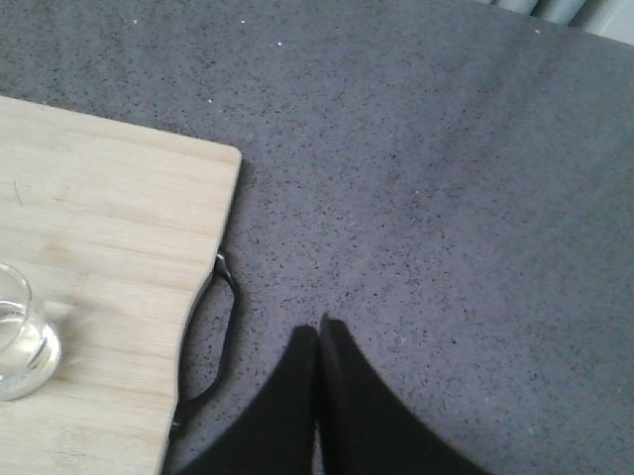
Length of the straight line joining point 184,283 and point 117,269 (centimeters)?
3.9 centimeters

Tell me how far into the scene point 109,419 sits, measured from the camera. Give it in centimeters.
24.3 centimeters

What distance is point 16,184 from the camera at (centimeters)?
30.3 centimeters

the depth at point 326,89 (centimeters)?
43.9 centimeters

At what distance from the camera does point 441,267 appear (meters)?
0.360 meters

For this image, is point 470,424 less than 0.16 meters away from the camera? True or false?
false

